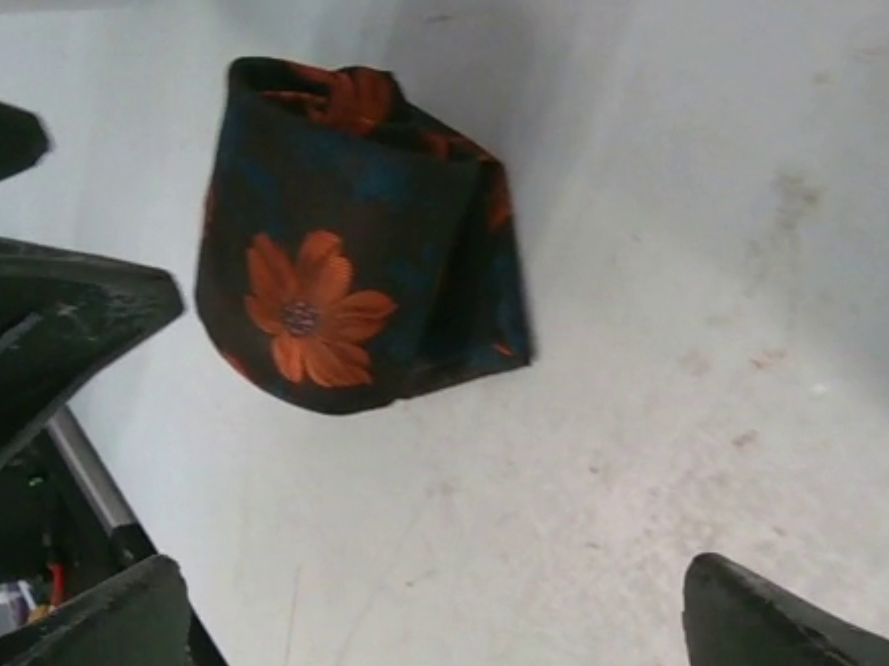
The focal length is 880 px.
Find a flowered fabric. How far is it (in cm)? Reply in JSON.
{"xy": [359, 284], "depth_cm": 21.2}
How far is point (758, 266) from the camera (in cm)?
19.1
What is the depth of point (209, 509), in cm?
37.1
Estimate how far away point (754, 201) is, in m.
0.190
